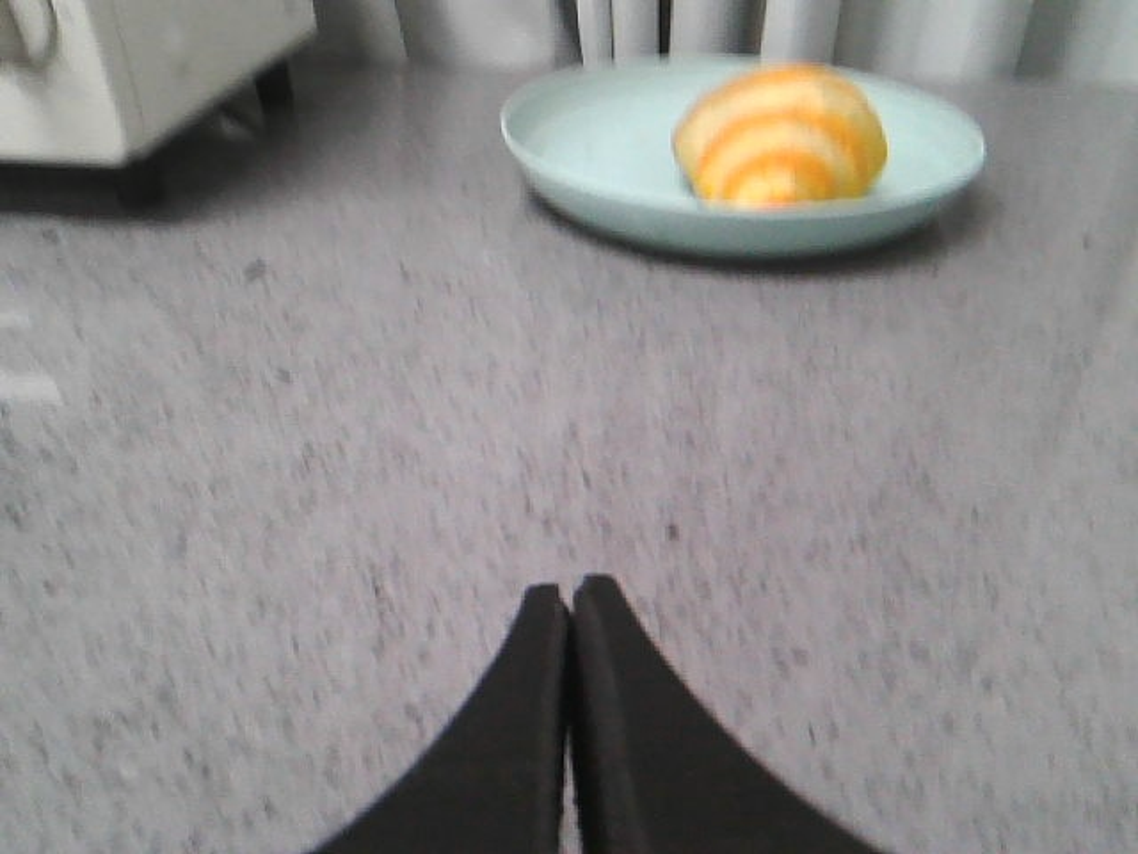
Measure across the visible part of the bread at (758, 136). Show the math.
Real size ≈ 8.1 cm
Endpoints: (673, 146), (879, 124)
Size in the image = √((879 - 673)² + (146 - 124)²) = 207 px
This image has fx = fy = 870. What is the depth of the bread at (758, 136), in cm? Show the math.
Depth = focal length × real size / size in the image = 870 × 8.1 / 207 = 34.0 cm
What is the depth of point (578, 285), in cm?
31.2
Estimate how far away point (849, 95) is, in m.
0.338
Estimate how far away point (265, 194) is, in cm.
37.4
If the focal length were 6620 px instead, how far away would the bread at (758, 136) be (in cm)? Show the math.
Depth = focal length × real size / size in the image = 6620 × 8.1 / 207 = 259.0 cm
